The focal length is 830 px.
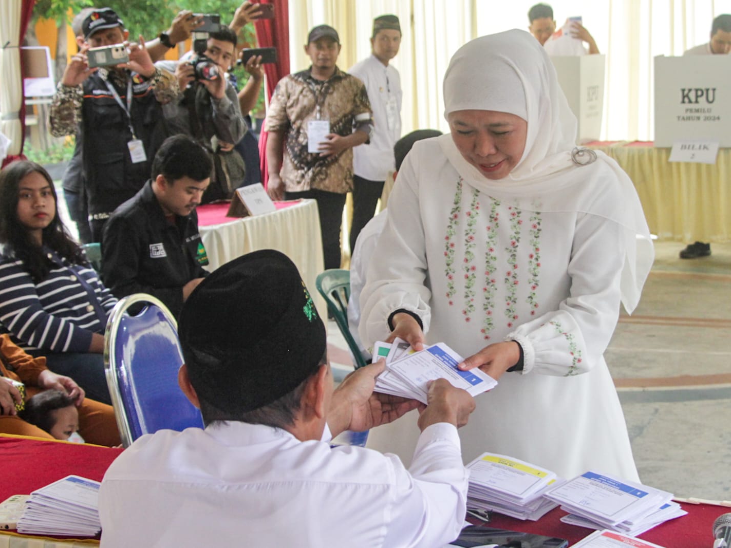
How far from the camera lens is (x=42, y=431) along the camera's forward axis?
257cm

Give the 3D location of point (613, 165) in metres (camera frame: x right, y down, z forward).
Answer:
(0.54, -0.24, 1.80)

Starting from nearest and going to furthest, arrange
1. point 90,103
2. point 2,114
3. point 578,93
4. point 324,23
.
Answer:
point 90,103 < point 2,114 < point 578,93 < point 324,23

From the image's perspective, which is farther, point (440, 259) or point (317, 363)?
point (440, 259)

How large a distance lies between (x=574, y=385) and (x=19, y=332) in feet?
6.89

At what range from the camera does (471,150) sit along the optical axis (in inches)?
67.7

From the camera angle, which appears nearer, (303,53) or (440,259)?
(440,259)

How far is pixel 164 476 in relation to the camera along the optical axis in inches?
41.6

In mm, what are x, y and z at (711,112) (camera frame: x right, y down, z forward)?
(2452, -1146, 5876)

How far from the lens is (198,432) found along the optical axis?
43.6 inches

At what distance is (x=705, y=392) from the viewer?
13.3ft

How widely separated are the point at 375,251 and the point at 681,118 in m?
4.76

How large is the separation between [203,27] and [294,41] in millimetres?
2719

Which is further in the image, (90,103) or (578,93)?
(578,93)

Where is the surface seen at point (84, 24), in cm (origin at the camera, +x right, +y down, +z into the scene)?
(-140, -124, 412)

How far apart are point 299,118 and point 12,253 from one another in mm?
2811

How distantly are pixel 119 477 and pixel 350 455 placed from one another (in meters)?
0.31

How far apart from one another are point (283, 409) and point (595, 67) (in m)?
5.96

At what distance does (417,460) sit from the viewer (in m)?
1.26

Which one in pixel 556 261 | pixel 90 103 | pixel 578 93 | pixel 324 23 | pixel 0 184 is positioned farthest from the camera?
pixel 324 23

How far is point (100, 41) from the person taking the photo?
411cm

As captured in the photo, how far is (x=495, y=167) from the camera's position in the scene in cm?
174

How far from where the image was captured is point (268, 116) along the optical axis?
18.5 feet
